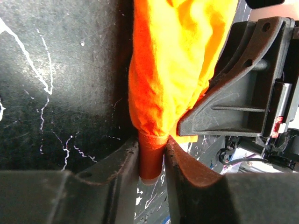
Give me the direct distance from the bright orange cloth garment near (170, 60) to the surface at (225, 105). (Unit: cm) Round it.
8 cm.

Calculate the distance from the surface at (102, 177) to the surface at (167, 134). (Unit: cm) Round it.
6 cm.

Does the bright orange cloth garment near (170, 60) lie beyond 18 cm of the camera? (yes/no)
No.

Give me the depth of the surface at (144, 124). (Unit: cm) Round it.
12 cm.

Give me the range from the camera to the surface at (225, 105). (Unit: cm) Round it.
17 cm.

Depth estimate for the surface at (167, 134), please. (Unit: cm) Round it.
13 cm.

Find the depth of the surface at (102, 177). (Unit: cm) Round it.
7 cm.

